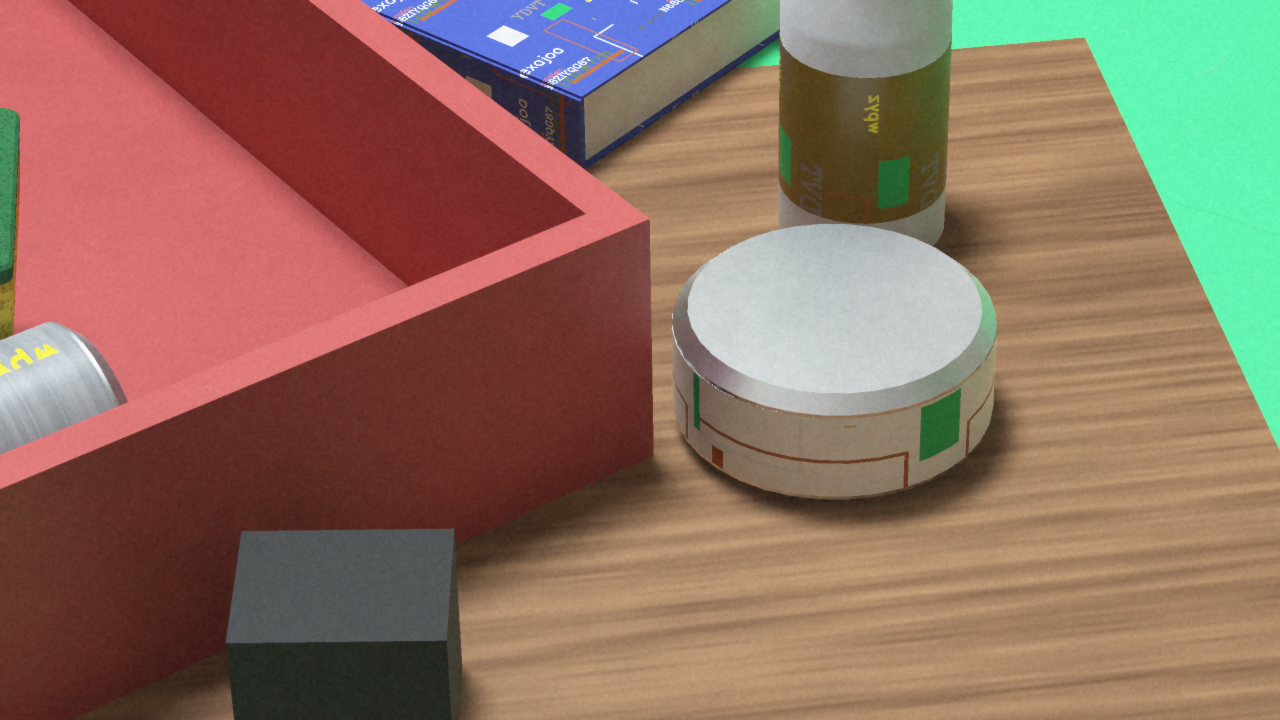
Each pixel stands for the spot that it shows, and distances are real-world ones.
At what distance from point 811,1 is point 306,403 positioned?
0.664 ft

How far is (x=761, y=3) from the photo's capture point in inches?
44.05

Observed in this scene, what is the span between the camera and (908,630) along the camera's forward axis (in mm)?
901

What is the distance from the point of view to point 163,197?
1.058m

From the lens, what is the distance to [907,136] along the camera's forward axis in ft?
3.300

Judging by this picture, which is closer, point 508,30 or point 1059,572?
point 1059,572

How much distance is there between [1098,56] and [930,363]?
0.724ft

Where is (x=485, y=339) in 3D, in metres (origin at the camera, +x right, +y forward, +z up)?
(-0.038, 0.901, 0.005)

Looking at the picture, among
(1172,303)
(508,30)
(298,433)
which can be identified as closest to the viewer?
(298,433)

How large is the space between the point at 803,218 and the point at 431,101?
12.2cm

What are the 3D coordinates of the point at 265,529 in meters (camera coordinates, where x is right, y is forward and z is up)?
(-0.091, 0.887, -0.041)

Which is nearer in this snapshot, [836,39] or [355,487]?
[355,487]

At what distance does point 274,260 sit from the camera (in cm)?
103.1

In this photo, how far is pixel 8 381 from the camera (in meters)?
0.897

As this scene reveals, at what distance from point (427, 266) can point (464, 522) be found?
0.102 m

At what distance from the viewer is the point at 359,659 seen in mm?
837

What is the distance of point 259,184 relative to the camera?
1063mm
